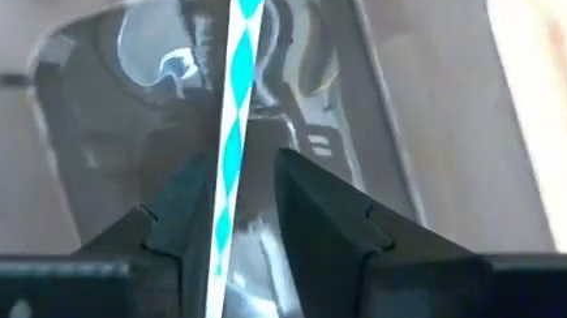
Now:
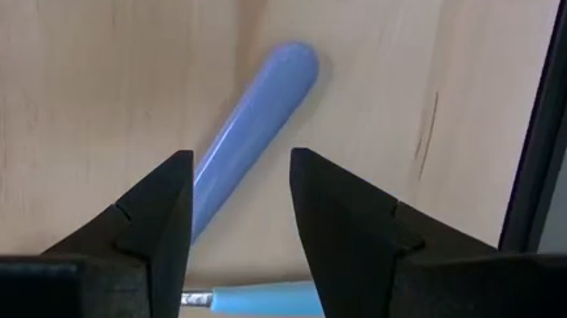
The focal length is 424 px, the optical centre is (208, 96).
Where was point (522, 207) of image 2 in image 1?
out of view
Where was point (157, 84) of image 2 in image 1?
out of view
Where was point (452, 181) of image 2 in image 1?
out of view
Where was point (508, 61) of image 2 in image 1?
out of view
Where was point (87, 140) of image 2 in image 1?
out of view
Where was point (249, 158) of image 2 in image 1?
out of view
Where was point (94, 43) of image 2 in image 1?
out of view
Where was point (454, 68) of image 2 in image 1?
out of view
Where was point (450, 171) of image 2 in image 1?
out of view
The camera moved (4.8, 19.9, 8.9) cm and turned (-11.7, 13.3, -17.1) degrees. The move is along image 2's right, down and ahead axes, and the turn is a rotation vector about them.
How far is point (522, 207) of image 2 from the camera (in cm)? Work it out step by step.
Same point in image 1: out of view, so can't triangulate
Depth ≈ 18.2 cm
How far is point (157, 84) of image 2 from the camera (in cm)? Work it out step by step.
Same point in image 1: out of view, so can't triangulate
Depth ≈ 13.5 cm
